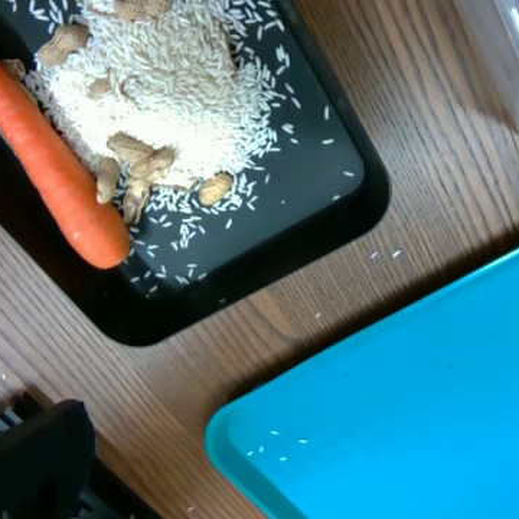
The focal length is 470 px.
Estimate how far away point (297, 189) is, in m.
0.27
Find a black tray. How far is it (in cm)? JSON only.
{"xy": [319, 206], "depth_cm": 27.8}
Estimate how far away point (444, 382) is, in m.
0.34
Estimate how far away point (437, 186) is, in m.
0.27
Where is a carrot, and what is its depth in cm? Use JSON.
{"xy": [91, 224], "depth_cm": 25.6}
